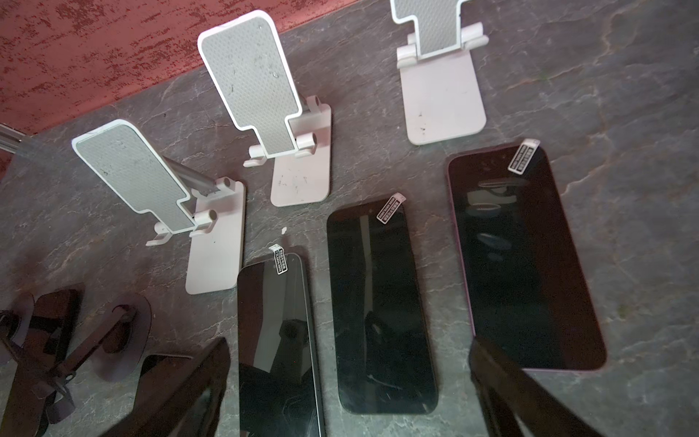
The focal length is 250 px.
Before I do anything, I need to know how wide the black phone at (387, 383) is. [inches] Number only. 2.8
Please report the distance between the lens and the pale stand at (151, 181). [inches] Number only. 7.9
